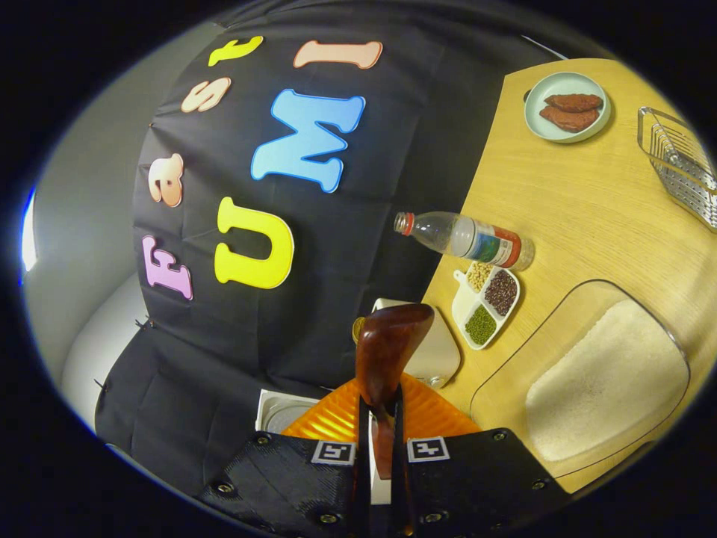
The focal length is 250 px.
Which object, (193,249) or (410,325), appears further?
(193,249)

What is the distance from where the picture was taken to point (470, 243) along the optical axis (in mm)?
295

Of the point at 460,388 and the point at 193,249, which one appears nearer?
the point at 460,388

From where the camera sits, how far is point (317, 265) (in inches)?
30.74

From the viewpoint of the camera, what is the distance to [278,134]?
59.4cm

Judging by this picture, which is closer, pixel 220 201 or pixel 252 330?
pixel 220 201

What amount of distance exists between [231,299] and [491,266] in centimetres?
87.4

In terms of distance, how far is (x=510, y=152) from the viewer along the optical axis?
1.252 ft

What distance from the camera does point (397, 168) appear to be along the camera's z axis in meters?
0.62

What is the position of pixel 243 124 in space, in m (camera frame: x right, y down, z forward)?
(-0.387, -0.533, 0.576)

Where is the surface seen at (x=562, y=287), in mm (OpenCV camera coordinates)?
(281, 28, 242)

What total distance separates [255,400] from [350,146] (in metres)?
1.21

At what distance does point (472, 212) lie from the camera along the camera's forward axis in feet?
1.75

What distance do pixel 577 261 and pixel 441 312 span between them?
0.40m

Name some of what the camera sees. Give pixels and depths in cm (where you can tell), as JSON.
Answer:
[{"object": "light wooden table", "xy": [570, 202], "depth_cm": 23.4}, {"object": "chopstick holder", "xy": [683, 168]}, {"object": "toaster", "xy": [440, 355], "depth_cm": 40.7}, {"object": "rice cooker", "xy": [279, 411], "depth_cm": 42.7}, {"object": "wooden spoon", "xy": [388, 351], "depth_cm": 9.1}]

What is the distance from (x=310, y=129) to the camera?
1.910ft

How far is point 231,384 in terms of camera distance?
870 millimetres

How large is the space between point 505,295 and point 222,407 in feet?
3.94
